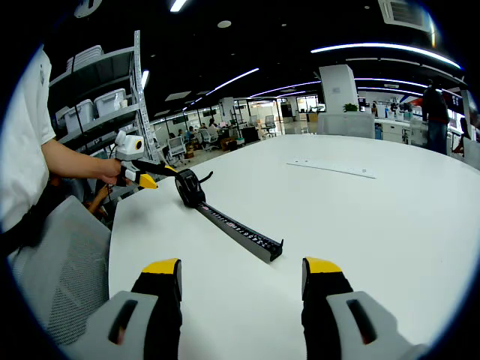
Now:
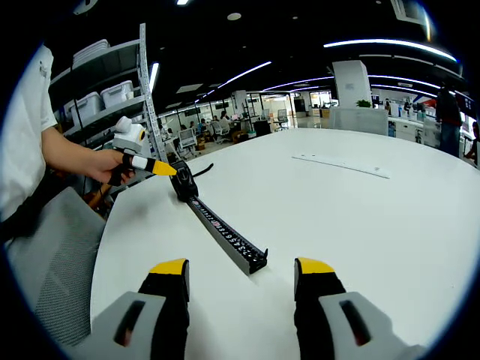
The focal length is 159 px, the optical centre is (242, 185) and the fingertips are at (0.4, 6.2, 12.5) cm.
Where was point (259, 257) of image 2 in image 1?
[276, 247]
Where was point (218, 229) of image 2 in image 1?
[235, 228]
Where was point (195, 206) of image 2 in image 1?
[205, 211]
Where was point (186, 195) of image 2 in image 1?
[195, 201]
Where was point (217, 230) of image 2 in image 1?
[235, 230]
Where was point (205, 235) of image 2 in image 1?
[222, 235]
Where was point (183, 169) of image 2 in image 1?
[191, 177]
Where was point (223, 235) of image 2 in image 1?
[241, 233]
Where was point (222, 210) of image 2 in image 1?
[232, 213]
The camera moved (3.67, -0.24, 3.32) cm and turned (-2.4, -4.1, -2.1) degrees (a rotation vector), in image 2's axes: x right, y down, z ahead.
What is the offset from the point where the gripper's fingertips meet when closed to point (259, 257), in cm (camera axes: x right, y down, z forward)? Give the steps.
Same point in image 1: (276, 247)
Lens distortion: too large to triangulate
Depth by eye ≈ 15.4 cm
Right of the camera ≈ 1.7 cm
Down from the camera ≈ 7.5 cm
From the fingertips = (right, down, depth) - fingertips = (1.7, 7.5, 15.4) - (0.4, 6.2, 12.5) = (1.3, 1.3, 2.9) cm
Between the fingers? no
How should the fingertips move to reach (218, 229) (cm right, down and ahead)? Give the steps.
Same point in image 1: (235, 228)
Lens distortion: small
Without the rotation = (235, 228) rotated by (2.4, 4.1, 2.1) degrees = (245, 221)
Disparity in x = 245 - 218 = 27 px
Pixels from centre = 245 - 242 = 3 px
Depth = (focal length * move right - pixels from centre * move ahead) / disparity = (159 * 3.67 - 3 * 3.32) / 27 = (583.53 - 9.96) / 27 = 573.57 / 27 = 21.2 cm
Right of the camera ≈ -3.4 cm
Down from the camera ≈ 6.1 cm
From the fingertips = (right, down, depth) - fingertips = (-3.4, 6.1, 21.2) - (0.4, 6.2, 12.5) = (-3.8, -0.1, 8.7) cm
Between the fingers? no
